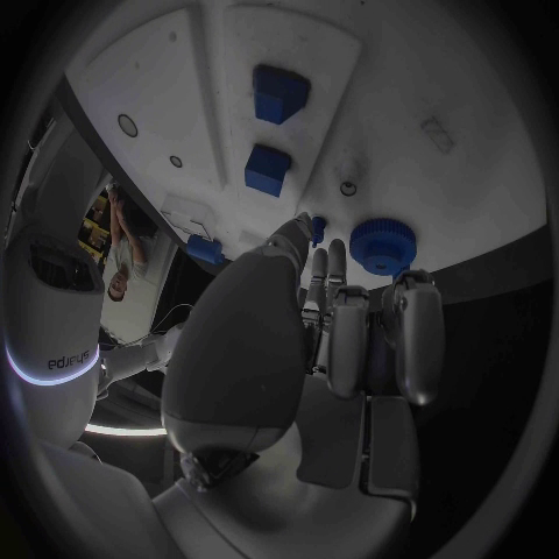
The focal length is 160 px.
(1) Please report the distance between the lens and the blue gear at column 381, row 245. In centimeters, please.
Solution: Roughly 11.5 cm from the viewpoint.
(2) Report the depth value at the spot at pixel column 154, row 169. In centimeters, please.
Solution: It's 11.4 cm away.
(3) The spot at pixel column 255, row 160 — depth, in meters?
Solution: Approximately 0.078 m.
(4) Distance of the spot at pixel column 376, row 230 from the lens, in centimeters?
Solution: Estimated at 10.9 cm.
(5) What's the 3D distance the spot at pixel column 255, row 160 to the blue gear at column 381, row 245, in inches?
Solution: ~4.2 in
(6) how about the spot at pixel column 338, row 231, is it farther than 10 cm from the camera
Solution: yes
